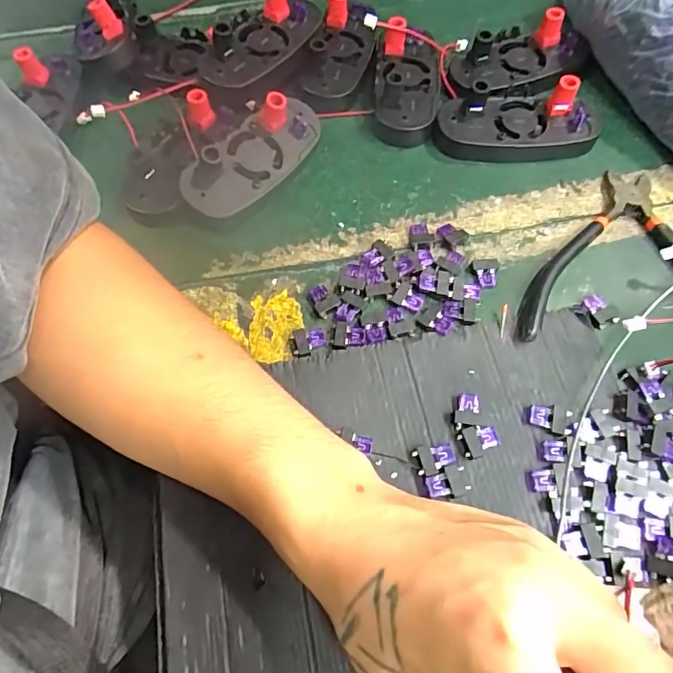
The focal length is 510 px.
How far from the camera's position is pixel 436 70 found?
388 mm

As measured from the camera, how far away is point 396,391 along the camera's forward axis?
0.951 feet

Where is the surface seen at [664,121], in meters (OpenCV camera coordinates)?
(0.228, -0.150, 0.352)

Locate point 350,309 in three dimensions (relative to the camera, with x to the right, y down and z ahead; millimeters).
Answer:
(9, -16, 309)

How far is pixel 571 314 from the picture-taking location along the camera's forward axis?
302mm

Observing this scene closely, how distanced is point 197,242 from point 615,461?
0.279 meters

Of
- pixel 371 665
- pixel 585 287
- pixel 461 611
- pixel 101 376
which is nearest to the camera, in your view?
pixel 461 611

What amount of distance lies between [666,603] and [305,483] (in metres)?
0.143

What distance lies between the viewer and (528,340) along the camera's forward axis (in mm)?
292

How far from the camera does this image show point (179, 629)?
9.45 inches

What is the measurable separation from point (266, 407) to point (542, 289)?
183mm

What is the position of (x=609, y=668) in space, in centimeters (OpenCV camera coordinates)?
(8.3, 10.0, 15.3)

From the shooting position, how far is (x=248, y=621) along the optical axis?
0.241 metres

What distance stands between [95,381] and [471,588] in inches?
6.90

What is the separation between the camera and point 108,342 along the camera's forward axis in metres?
0.231

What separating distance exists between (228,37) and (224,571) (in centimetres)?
33.5

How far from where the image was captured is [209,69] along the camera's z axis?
0.360 metres

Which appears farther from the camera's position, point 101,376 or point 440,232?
point 440,232

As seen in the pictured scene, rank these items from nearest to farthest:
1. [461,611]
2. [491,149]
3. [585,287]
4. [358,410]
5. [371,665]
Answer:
[461,611]
[371,665]
[358,410]
[585,287]
[491,149]

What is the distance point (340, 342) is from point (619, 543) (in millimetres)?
177

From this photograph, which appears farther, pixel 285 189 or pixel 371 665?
pixel 285 189

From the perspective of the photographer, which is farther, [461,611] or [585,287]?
[585,287]

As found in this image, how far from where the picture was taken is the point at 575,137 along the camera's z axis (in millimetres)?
357
